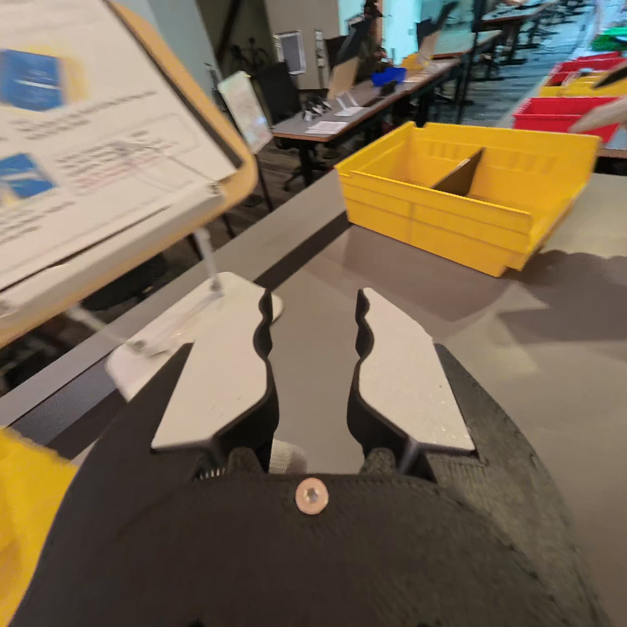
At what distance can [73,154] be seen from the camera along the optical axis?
9.11 inches

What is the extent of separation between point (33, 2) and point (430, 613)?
46.5 centimetres

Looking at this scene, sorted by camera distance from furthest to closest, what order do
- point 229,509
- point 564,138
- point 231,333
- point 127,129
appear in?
1. point 564,138
2. point 127,129
3. point 231,333
4. point 229,509

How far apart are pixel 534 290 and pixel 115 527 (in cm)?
42.9

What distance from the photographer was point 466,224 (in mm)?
329

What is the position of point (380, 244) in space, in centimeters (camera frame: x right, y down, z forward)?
(11.3, -11.6, 44.1)

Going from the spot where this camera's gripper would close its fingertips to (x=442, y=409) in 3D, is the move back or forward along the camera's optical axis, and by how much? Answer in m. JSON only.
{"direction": "back", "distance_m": 0.074}

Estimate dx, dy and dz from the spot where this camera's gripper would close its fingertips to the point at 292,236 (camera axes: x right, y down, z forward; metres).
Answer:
(-0.040, -0.136, 0.359)

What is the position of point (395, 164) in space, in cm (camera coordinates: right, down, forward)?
(16.1, -29.0, 51.2)

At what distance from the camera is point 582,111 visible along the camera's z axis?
1.31 meters

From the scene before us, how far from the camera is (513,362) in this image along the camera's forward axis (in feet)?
0.91

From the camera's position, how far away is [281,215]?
561 mm

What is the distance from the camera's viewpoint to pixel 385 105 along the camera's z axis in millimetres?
2311

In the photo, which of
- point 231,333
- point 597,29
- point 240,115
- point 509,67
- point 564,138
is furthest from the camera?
point 509,67

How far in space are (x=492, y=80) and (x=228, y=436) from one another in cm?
685.3

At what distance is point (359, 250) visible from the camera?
442 millimetres

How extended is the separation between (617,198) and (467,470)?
0.61m

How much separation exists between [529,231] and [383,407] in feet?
1.06

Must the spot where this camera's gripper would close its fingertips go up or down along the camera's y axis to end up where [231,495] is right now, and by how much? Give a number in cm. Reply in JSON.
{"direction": "down", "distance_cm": 4.4}

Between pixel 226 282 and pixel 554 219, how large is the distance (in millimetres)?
466

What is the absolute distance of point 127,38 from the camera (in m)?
0.26

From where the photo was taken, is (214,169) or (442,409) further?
(214,169)

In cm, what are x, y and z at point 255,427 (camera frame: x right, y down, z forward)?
(-1.5, 3.0, 7.0)

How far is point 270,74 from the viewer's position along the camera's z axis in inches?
100.94

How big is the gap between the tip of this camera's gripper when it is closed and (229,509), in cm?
10.7

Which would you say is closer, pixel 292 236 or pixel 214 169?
pixel 214 169

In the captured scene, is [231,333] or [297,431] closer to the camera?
[231,333]
